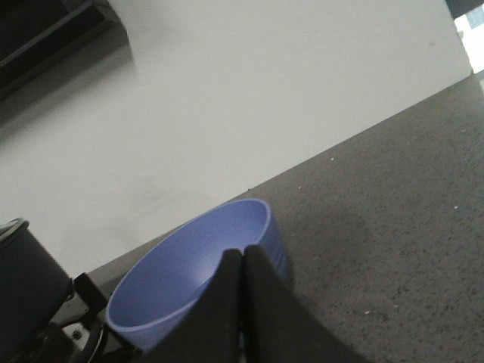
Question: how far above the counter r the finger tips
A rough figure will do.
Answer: The tips are 12 cm up.

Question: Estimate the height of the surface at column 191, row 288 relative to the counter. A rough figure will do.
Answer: It's 2 cm up.

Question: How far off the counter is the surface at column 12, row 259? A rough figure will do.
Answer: Its height is 13 cm.

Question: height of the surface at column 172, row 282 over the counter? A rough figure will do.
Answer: It's 4 cm up.

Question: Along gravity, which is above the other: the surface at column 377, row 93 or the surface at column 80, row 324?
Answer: It's the surface at column 377, row 93.

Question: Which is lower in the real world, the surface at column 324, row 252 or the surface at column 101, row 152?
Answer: It's the surface at column 324, row 252.

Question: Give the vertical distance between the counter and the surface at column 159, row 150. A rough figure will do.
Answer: It's 12 cm up.

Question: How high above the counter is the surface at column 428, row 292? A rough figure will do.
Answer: Its height is 0 cm.

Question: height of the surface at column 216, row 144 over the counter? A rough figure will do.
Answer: It's 9 cm up.

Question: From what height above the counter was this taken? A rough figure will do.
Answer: The camera is at 18 cm.

